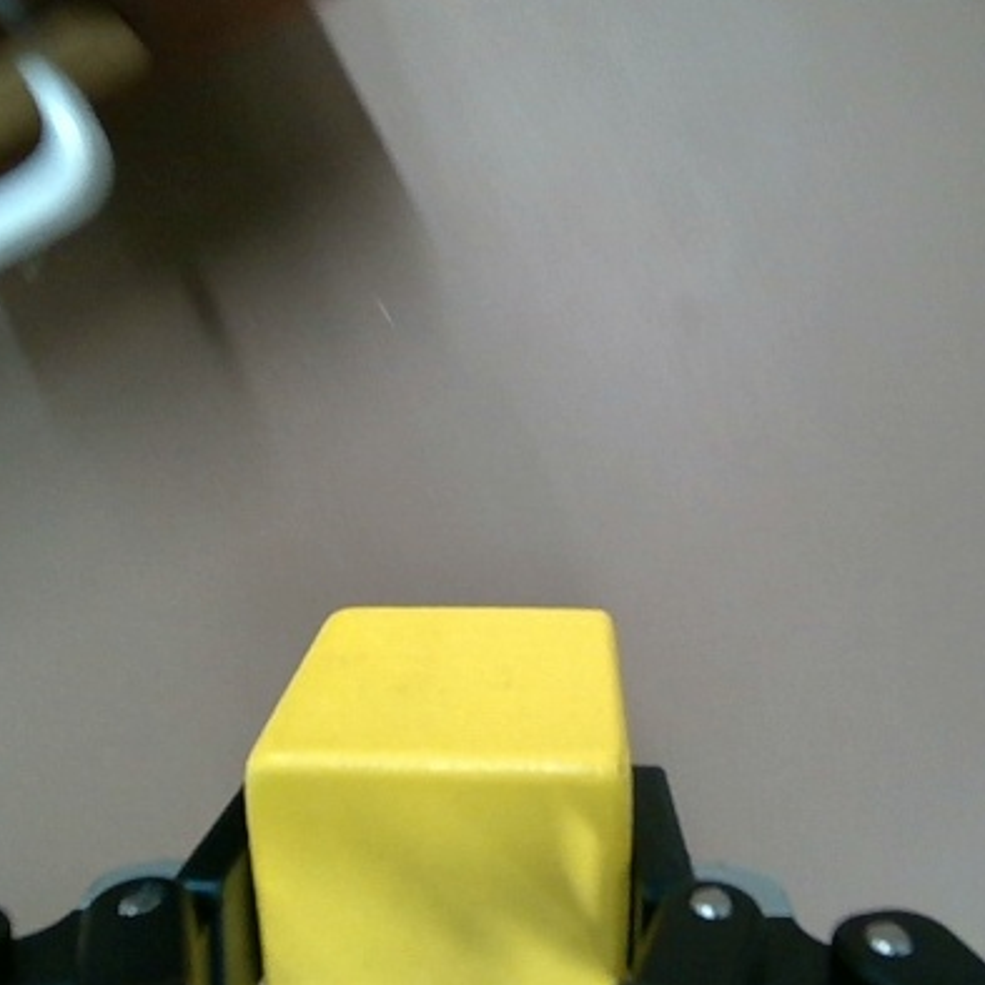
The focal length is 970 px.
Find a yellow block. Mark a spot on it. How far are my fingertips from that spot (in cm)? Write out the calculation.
Where the fingertips would meet: pixel (463, 820), depth ≈ 16.4 cm
Yellow block: pixel (439, 775), depth ≈ 11.7 cm
Forward = object depth - fingertip depth = 11.7 - 16.4 = -4.7 cm
Right of the fingertips ≈ 0.0 cm
Down from the fingertips ≈ -2.3 cm
Straight-line distance = sqrt(forward^2 + right^2 + down^2) = sqrt((-4.7)^2 + 0.0^2 + (-2.3)^2) = 5.2 cm
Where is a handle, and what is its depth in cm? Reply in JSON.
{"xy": [56, 189], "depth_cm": 23.4}
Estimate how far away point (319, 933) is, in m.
0.122
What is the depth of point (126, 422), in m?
0.394
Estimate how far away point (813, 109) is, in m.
0.374
